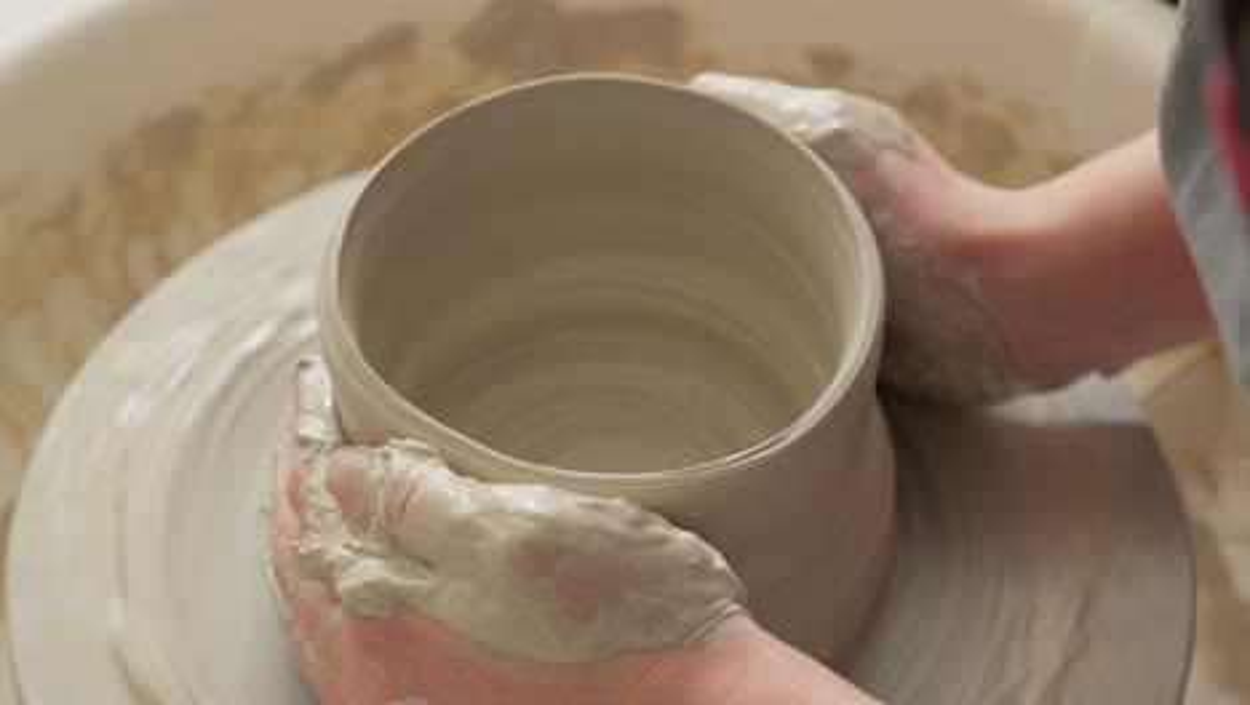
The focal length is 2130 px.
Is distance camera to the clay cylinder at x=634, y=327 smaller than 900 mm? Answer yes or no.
yes

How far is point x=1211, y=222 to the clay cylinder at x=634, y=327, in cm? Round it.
23 cm

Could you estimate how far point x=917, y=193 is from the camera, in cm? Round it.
56 cm

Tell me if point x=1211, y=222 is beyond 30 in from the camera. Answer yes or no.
no

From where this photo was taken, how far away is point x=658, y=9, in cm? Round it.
72 cm

